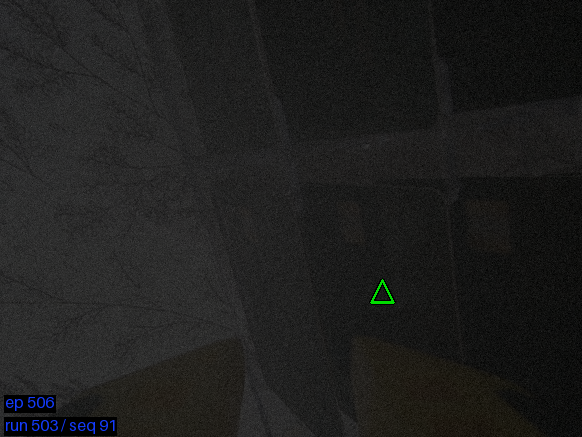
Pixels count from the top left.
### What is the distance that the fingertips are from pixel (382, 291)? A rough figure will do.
3 centimetres

